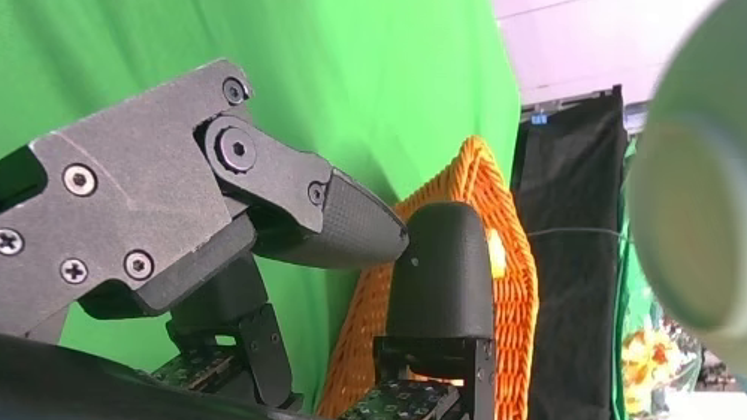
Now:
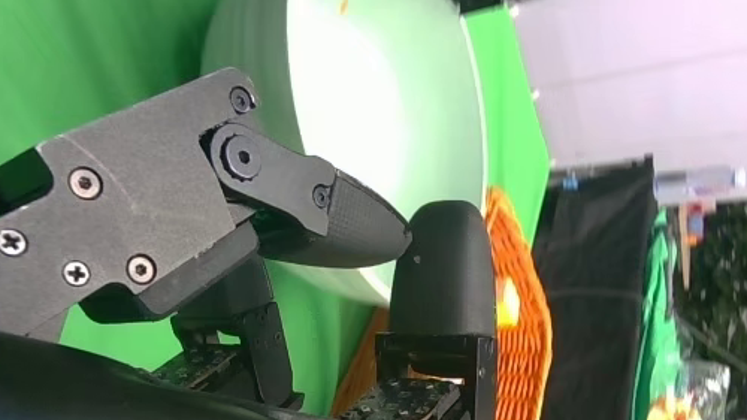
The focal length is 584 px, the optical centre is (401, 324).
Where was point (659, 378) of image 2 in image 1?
[636, 311]
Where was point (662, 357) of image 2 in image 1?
[638, 291]
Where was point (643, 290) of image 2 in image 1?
[617, 226]
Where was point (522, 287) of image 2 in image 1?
[506, 237]
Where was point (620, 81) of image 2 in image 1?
[582, 6]
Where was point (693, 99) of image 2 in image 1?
[657, 21]
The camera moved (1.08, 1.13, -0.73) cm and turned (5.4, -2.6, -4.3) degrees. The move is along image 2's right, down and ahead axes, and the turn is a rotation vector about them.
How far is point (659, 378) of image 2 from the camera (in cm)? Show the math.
Match in image 1: (636, 311)
Lens distortion: small
Corrected for the turn = (636, 311) rotated by (-5.4, 2.6, 4.3) degrees = (667, 385)
Disparity in x = 667 - 659 = 8 px, too small to triangulate
Depth: about 103.5 cm
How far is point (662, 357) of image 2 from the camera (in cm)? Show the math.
Match in image 1: (638, 291)
Lens distortion: small
Corrected for the turn = (638, 291) rotated by (-5.4, 2.6, 4.3) degrees = (669, 365)
Disparity in y = 365 - 357 = 8 px, too small to triangulate
Depth: about 106.1 cm
